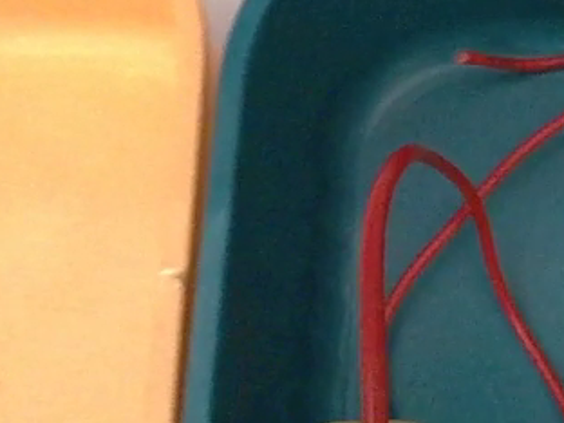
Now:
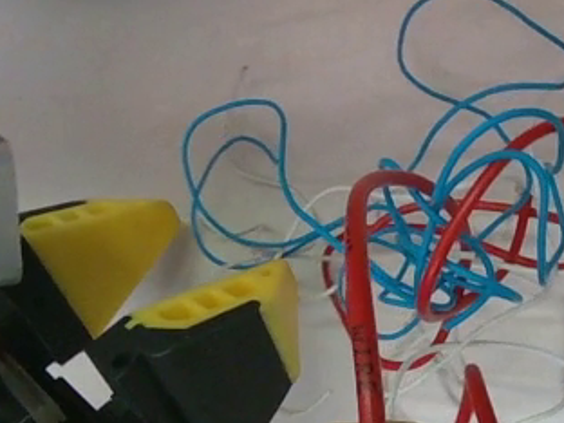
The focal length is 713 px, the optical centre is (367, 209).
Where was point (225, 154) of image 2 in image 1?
out of view
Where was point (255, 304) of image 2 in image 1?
out of view
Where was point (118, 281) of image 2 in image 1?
out of view
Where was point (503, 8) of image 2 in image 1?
out of view
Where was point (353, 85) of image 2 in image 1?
out of view
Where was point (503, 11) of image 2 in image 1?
out of view
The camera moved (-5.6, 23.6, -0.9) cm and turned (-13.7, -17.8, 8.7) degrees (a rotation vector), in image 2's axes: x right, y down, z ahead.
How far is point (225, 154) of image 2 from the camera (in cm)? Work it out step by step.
Match in image 1: out of view, so can't triangulate
Estimated depth: about 31.2 cm
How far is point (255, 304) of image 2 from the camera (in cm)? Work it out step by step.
Match in image 1: out of view, so can't triangulate
Estimated depth: about 22.1 cm
